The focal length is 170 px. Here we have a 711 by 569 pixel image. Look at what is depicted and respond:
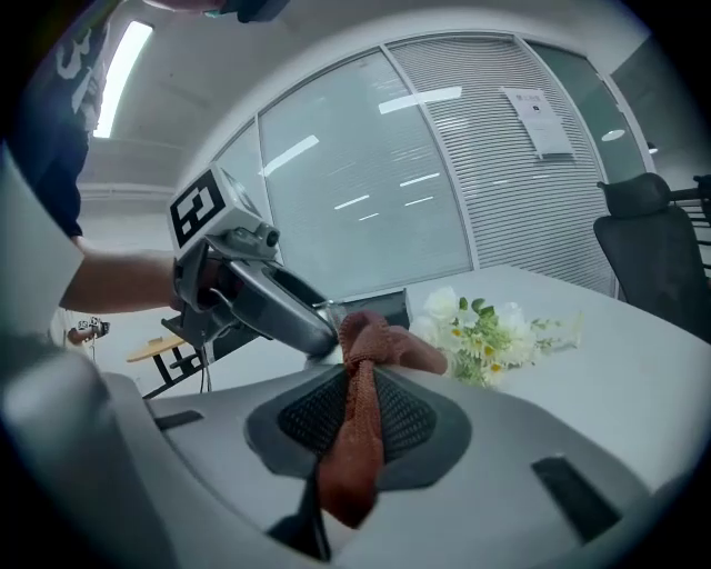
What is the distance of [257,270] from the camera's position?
0.119m

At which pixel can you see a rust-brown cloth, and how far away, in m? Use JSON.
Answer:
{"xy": [359, 413], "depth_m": 0.087}

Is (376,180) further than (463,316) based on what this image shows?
Yes

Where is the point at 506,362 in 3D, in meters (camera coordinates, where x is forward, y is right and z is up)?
(0.149, 0.172, -0.094)

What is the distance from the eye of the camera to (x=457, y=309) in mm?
163

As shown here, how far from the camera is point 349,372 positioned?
10.2 cm

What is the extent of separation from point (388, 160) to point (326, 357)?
0.975 meters

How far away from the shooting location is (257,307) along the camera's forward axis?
0.102 m

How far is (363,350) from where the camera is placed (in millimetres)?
106

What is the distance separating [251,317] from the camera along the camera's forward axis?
10.2 cm

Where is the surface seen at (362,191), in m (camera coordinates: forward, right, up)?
(0.846, 0.021, 0.493)

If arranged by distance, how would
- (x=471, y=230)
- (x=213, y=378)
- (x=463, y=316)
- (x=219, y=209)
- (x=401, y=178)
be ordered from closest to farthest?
(x=219, y=209) < (x=463, y=316) < (x=213, y=378) < (x=471, y=230) < (x=401, y=178)

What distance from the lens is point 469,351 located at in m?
0.158

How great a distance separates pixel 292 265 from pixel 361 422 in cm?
109.8

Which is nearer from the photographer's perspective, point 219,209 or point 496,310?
point 219,209

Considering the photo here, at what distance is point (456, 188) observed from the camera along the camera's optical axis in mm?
684

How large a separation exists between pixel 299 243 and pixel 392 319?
2.984 feet

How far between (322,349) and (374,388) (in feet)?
0.140
